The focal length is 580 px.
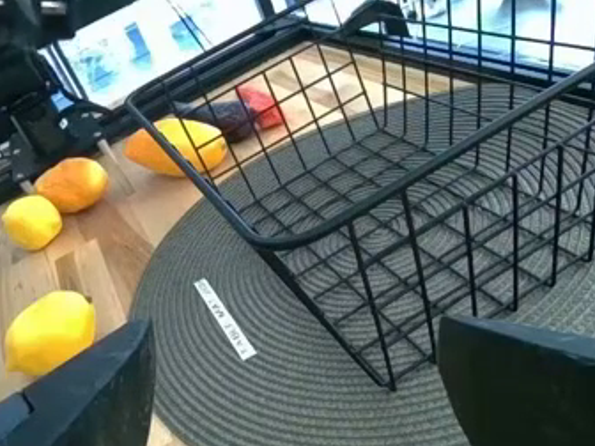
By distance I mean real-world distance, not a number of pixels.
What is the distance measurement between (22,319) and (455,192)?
31.6 cm

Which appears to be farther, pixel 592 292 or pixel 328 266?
pixel 328 266

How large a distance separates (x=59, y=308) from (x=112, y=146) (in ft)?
1.292

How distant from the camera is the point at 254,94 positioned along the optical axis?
25.05 inches

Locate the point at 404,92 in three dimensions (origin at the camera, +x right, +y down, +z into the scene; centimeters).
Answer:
(9.8, -12.1, 55.0)

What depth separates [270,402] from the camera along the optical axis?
313 mm

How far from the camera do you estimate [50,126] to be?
2.247 feet

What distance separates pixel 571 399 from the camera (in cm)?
7.3

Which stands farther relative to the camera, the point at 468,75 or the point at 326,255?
the point at 468,75

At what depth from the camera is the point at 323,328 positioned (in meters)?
0.349

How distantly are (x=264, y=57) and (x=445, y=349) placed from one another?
2.483 feet

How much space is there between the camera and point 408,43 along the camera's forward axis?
65.1 cm

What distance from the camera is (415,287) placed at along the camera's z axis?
1.151 feet

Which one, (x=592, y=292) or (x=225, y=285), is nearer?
(x=592, y=292)

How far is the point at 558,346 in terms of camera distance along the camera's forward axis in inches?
3.22

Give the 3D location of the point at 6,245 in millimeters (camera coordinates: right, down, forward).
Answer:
(-316, 24, 593)

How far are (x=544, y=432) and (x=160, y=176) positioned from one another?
1.847 feet
